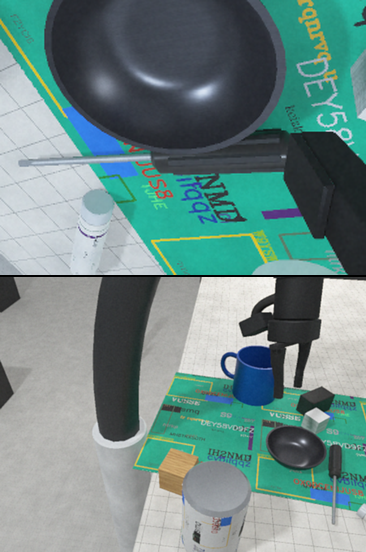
In the depth comparison of pixel (54, 265) and the marker at (90, 234), the closer one is the marker at (90, 234).
Between pixel (106, 85) and pixel (125, 237), the object deeper in the scene is pixel (125, 237).
Measured from the camera, the closer of pixel (66, 52) and the screwdriver at (229, 159) is pixel (66, 52).
Of pixel (190, 4) and pixel (255, 152), the one in front from the camera's view is pixel (190, 4).
The depth at the bowl at (164, 51) is 7.9 in.
The distance from the camera to pixel (348, 20) comes out to 7.2 in.
